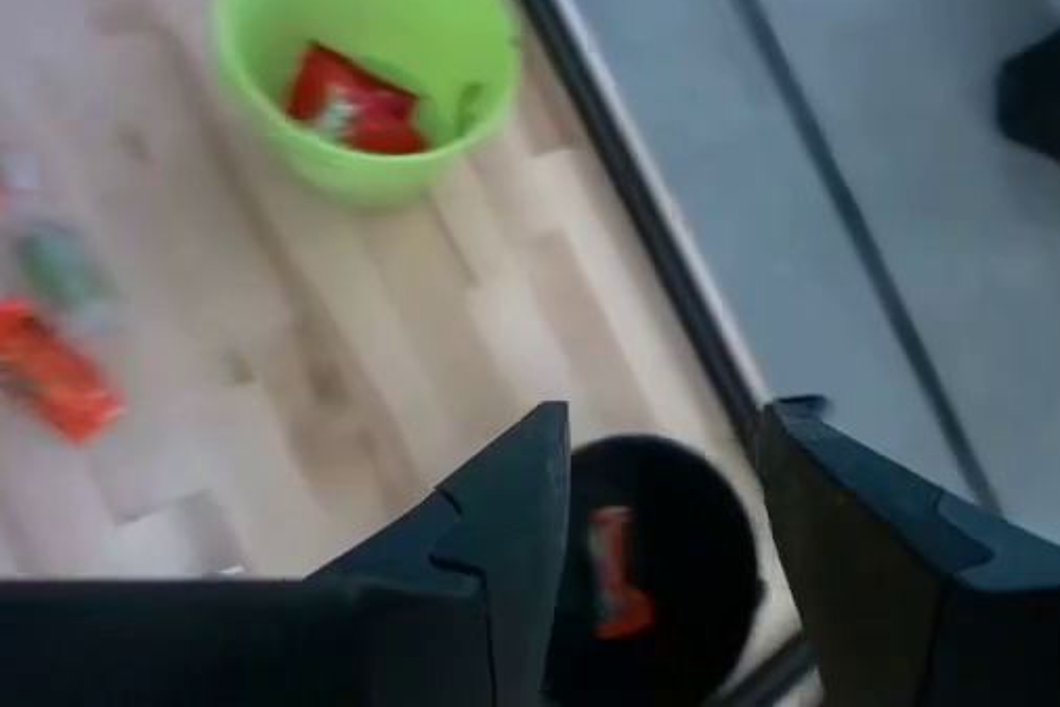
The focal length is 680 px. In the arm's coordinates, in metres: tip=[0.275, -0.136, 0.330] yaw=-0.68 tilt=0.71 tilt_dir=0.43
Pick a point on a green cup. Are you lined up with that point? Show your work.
Green cup: at (404, 7)
Where the gripper would land if it went straight down: (434, 487)
Gap right in the image ≈ -0.047 m
Gap up in the image ≈ 0.284 m
Image right, in the arm's axes = (cos(yaw), sin(yaw)) = (cos(-0.68), sin(-0.68)) = (0.778, -0.629)
Image up, in the arm's axes = (-sin(yaw), cos(yaw)) = (0.629, 0.778)
Move = gap right × image right + gap up × image up = -0.047 × (0.778, -0.629) + 0.284 × (0.629, 0.778) = (0.142, 0.251) m
Target = tip + move = (0.275, -0.136) + (0.142, 0.251) = (0.417, 0.115) m
Distance to move = √(0.142² + 0.251²) = 0.288 m
Lined up (within 0.02 m)? 0.288 ≥ 0.02, so no
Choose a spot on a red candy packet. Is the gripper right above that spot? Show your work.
Red candy packet: at (349, 101)
Where the gripper would land if it went straight down: (434, 487)
Gap right in the image ≈ -0.070 m
Gap up in the image ≈ 0.206 m
Image right, in the arm's axes = (cos(yaw), sin(yaw)) = (cos(-0.68), sin(-0.68)) = (0.778, -0.629)
Image up, in the arm's axes = (-sin(yaw), cos(yaw)) = (0.629, 0.778)
Move = gap right × image right + gap up × image up = -0.070 × (0.778, -0.629) + 0.206 × (0.629, 0.778) = (0.075, 0.204) m
Target = tip + move = (0.275, -0.136) + (0.075, 0.204) = (0.350, 0.068) m
Distance to move = √(0.075² + 0.204²) = 0.217 m
Lined up (within 0.02 m)? 0.217 ≥ 0.02, so no
